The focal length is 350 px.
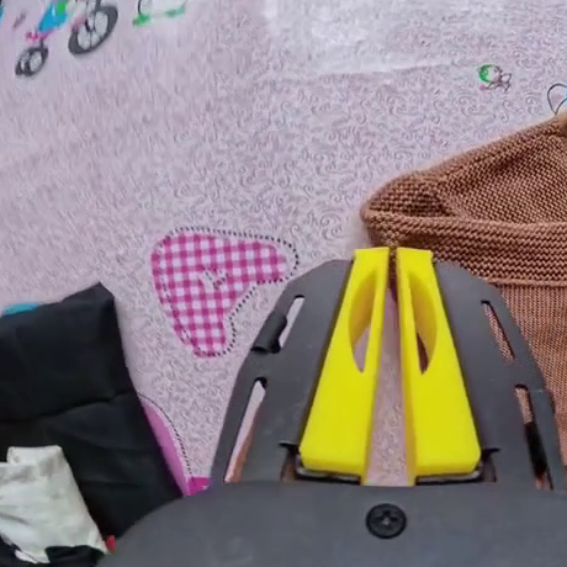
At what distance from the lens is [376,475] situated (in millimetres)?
202

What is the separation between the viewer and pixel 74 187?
24.6 centimetres

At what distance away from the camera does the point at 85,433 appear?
220mm

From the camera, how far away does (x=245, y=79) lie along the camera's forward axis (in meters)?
0.211

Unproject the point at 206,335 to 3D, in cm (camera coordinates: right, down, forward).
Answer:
(-5.1, 3.4, 22.9)

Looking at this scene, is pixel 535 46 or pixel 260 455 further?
pixel 535 46

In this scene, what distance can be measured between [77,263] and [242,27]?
208mm

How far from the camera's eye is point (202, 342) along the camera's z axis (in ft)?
0.754

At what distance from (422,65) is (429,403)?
217 millimetres

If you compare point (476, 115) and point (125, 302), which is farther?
point (125, 302)

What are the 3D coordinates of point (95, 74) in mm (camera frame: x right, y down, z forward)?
(-165, -162, 238)

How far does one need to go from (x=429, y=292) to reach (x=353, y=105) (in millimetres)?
155

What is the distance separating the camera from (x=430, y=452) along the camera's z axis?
0.060 meters

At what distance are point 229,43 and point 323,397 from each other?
9.48 inches

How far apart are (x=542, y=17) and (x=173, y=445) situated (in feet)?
1.426

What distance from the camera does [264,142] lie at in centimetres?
21.0

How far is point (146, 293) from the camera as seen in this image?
0.236 m

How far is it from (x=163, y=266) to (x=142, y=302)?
3.0 centimetres

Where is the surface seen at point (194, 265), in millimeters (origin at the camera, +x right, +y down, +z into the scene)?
(-59, -11, 228)

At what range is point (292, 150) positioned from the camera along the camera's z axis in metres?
0.206

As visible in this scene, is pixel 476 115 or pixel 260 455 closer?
pixel 260 455
